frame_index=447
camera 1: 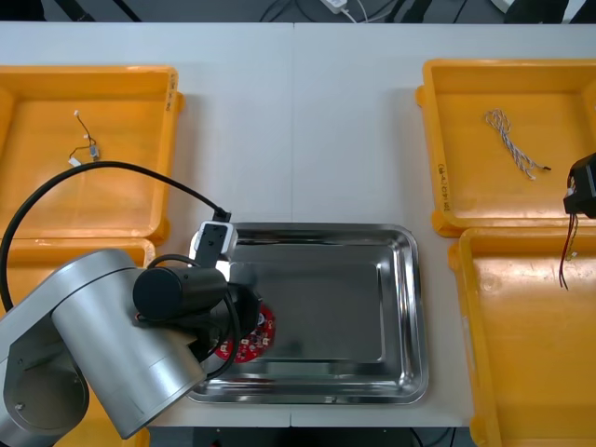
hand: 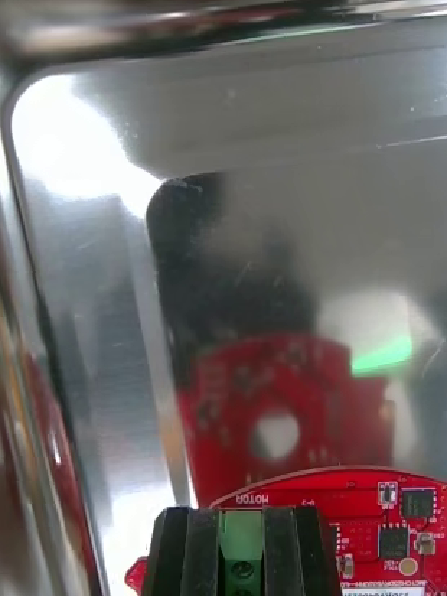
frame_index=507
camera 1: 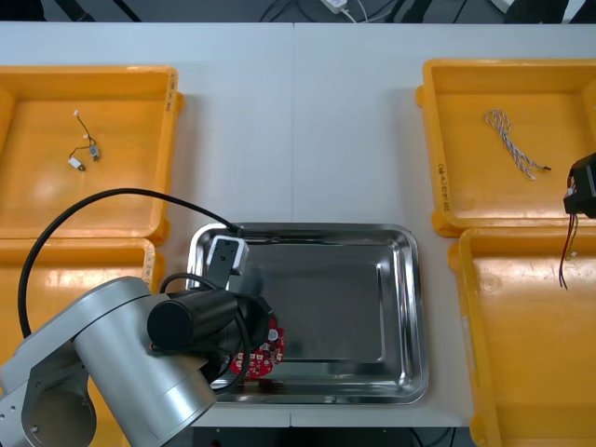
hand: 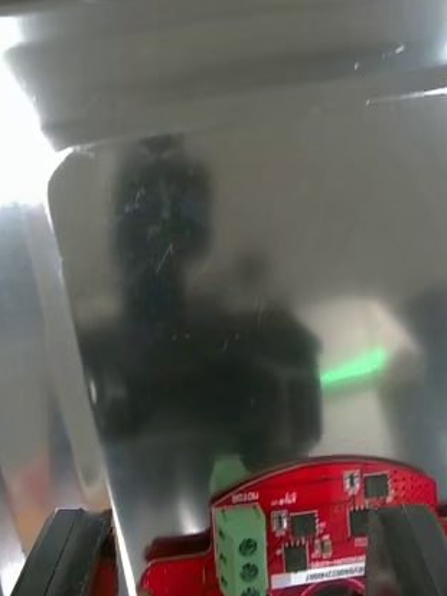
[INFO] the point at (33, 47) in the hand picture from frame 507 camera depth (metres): 0.11
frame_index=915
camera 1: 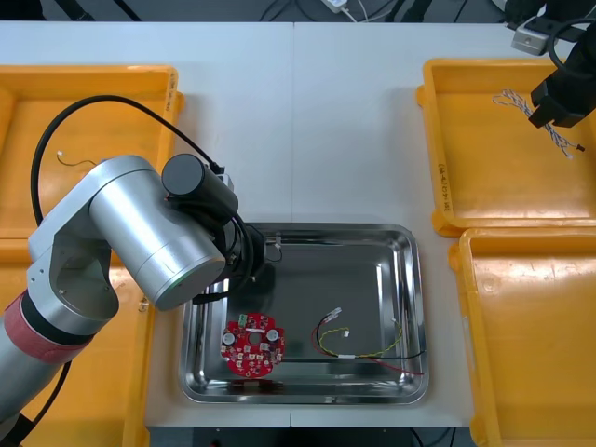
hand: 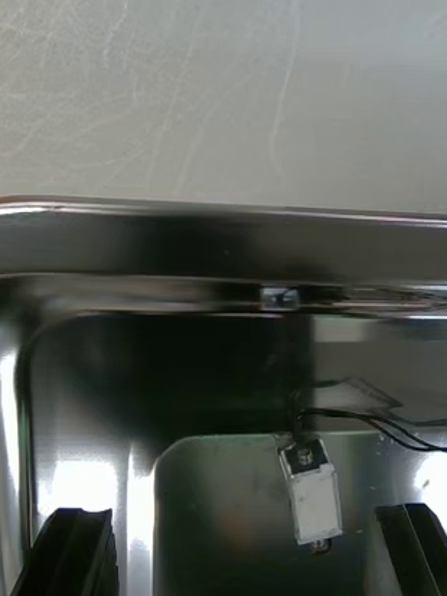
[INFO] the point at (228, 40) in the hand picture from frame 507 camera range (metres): 0.12
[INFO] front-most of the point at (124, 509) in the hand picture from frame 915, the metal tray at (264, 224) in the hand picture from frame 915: metal tray at (264, 224) in the hand picture from frame 915
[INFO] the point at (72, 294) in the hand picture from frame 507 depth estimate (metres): 0.12
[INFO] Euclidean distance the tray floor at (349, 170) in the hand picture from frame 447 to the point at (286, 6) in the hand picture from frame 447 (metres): 0.04
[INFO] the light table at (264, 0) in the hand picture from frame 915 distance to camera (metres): 0.11
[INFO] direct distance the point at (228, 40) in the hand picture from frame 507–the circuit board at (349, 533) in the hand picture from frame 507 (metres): 0.11
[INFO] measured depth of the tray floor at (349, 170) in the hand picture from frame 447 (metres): 0.14
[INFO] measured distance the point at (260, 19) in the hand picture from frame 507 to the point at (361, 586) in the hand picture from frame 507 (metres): 0.13
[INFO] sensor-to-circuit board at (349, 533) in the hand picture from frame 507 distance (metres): 0.13
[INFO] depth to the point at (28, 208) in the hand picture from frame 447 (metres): 0.14
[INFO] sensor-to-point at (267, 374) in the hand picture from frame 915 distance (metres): 0.13
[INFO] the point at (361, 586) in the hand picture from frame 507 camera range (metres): 0.13
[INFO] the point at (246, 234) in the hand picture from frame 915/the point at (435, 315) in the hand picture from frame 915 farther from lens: point at (435, 315) in the hand picture from frame 915
